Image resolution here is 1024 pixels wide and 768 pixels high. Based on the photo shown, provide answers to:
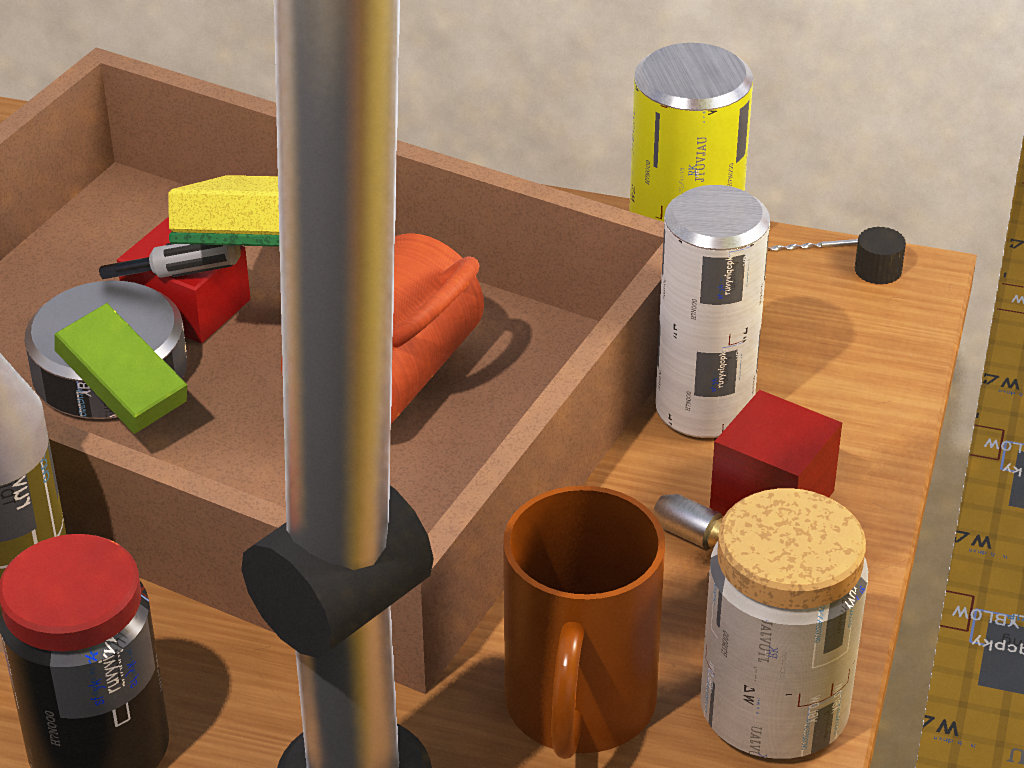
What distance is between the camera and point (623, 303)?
118.2 centimetres

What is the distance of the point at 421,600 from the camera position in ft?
3.397

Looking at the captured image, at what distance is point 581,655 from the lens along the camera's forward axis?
3.301 feet

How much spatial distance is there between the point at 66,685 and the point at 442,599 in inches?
7.16

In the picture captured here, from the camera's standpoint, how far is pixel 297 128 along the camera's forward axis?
745 millimetres

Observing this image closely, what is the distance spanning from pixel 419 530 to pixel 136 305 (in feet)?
1.269

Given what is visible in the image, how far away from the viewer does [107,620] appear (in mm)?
963

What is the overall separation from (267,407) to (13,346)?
15.6 cm

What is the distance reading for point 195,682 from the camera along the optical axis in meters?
1.083

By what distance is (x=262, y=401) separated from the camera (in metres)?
1.234

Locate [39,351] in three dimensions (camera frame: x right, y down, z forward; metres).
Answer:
(-0.252, -0.017, 1.213)

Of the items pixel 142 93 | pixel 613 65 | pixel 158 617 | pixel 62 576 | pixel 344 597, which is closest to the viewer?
pixel 344 597

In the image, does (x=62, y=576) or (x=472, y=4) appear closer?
(x=62, y=576)

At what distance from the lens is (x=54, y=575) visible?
38.61 inches

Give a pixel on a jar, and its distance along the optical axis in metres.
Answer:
[783, 623], 0.981 metres

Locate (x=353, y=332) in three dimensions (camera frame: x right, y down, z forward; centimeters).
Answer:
(-5.6, -1.8, 80.3)

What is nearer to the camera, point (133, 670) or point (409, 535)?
point (409, 535)

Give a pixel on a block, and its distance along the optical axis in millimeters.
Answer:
(120,367), 1181 millimeters

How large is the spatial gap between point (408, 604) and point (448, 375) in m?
0.234
